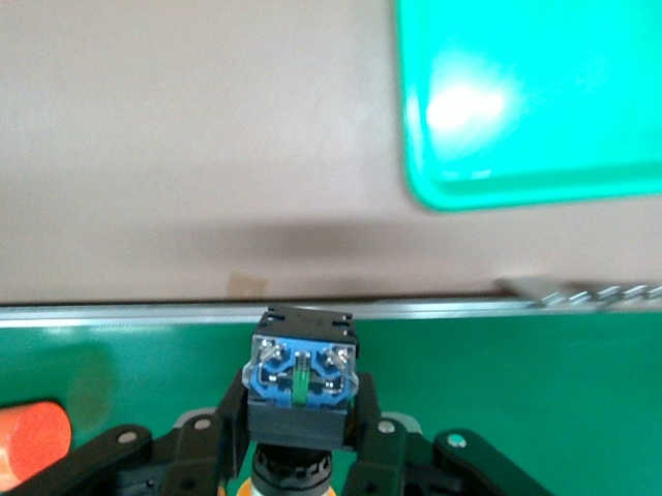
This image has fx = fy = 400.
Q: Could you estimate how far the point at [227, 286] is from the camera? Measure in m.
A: 0.305 m
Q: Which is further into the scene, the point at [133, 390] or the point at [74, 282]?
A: the point at [74, 282]
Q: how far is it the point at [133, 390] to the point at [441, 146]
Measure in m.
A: 0.255 m
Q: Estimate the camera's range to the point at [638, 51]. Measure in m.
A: 0.261 m
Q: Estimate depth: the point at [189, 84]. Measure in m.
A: 0.279 m
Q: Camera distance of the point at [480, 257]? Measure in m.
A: 0.291 m
